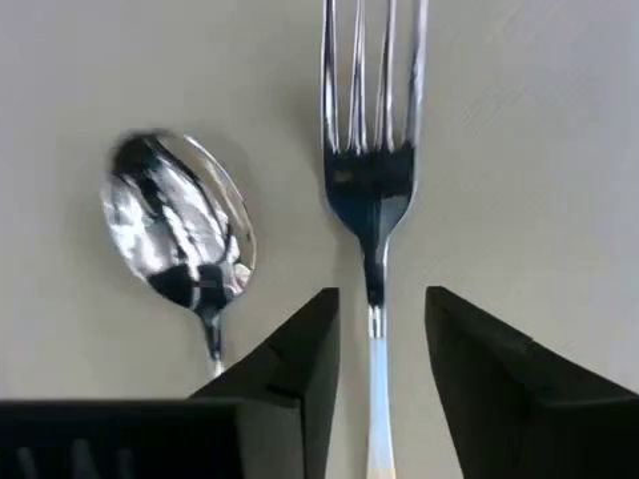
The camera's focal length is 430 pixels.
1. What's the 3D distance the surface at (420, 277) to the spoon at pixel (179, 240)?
68 mm.
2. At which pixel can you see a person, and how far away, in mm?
No person visible.
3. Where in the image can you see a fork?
(370, 173)
